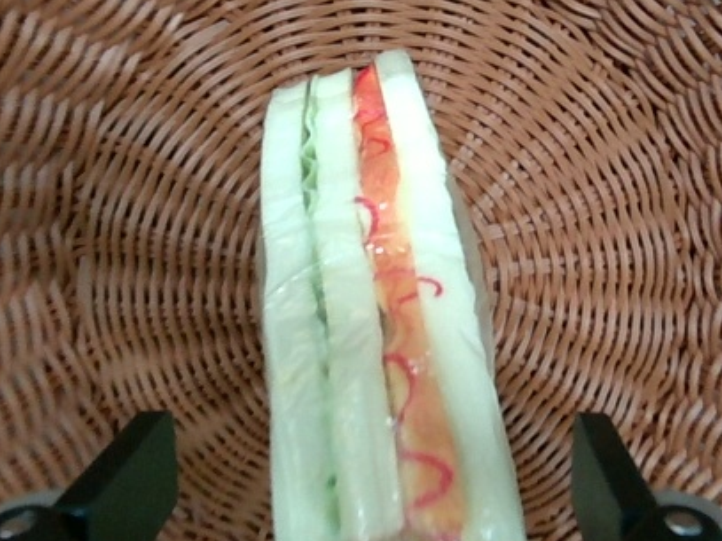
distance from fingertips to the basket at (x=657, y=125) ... 14.2 cm
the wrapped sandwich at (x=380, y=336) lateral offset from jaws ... 0.1 cm to the right
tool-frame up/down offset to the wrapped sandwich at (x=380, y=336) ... 2.5 cm up
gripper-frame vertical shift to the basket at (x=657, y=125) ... 6.6 cm up
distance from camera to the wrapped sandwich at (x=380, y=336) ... 15.0 cm
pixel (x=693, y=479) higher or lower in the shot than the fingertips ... lower
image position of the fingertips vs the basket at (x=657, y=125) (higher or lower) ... lower
